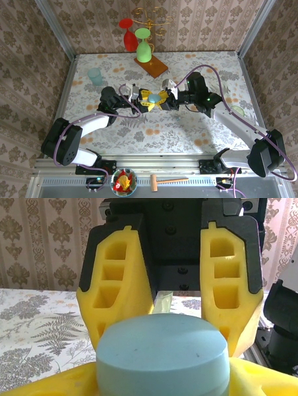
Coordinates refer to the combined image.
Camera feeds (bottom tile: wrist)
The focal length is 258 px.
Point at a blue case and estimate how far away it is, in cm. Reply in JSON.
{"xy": [163, 374], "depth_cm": 6.1}
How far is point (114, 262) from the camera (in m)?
0.119
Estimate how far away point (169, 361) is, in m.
0.064
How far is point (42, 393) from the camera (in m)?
0.067
